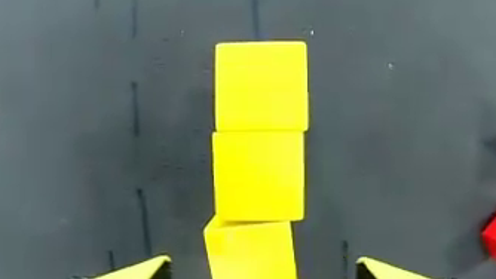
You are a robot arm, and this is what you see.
Q: What's the grasp width for the yellow cube located at (259, 76)?
A: 30 mm
Q: Where along the depth axis is the small bright-yellow cube located at (256, 165), counting from the camera?
A: 102 mm
Q: Set the gripper width for the small bright-yellow cube located at (256, 165): how wide is it?
A: 29 mm
Q: What is the depth value of the yellow cube located at (259, 76)?
A: 102 mm
Q: How far off is the yellow cube located at (259, 76) from the small bright-yellow cube located at (256, 165)?
A: 29 mm
